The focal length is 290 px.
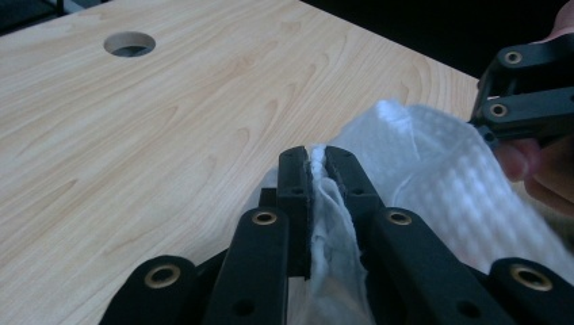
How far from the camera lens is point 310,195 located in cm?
8.6

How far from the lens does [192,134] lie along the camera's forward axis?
0.245m

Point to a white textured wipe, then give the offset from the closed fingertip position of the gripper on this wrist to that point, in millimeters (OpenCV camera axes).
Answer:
(433, 183), offset (39, -1, -17)

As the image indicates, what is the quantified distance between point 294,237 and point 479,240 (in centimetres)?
5.7

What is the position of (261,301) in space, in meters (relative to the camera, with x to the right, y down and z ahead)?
(-0.004, 0.024, 0.050)

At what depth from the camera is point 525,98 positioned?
101 mm

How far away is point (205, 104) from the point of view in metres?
0.269

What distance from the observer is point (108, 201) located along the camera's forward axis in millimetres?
196

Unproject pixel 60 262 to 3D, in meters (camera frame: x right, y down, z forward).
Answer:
(-0.131, 0.057, 0.168)

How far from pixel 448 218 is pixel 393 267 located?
1.69 inches

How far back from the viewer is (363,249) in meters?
0.077

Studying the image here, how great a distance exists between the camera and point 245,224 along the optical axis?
0.070m

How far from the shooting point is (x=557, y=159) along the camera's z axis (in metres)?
0.141

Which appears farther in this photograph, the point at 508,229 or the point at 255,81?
the point at 255,81

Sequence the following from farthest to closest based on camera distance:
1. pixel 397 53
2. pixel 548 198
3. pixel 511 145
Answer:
pixel 397 53 → pixel 548 198 → pixel 511 145

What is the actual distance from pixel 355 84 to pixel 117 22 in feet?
0.908

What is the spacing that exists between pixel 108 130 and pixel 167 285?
21.8 centimetres

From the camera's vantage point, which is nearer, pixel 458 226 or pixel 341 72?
pixel 458 226
